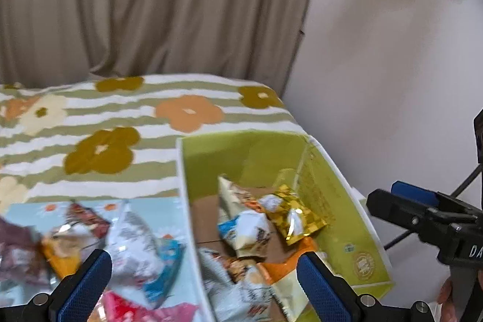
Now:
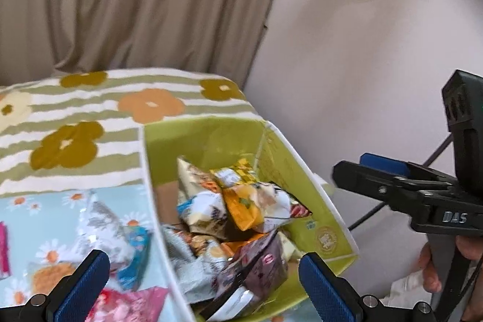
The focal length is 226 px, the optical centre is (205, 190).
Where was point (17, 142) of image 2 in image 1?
[51, 145]
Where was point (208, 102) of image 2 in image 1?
[247, 110]
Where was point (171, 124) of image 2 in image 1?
[211, 137]
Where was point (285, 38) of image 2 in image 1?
[322, 45]
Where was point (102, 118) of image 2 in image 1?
[139, 124]
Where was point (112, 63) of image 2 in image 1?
[149, 69]
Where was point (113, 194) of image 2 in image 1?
[149, 206]
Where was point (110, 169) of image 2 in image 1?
[145, 177]
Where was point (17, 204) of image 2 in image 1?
[48, 210]
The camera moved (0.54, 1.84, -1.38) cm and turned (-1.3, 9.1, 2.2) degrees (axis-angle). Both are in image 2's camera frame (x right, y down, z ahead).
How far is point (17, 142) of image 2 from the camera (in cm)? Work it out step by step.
In image 1: (51, 145)
Lens distortion: too large to triangulate
Depth ≈ 64.2 cm
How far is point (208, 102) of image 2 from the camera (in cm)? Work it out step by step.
In image 1: (247, 110)
Lens distortion: small
Corrected for the turn = (247, 110) rotated by (1.3, -9.1, -2.2) degrees = (208, 105)
Disparity in y = 105 - 102 = 3 px, too small to triangulate
Depth ≈ 103.8 cm
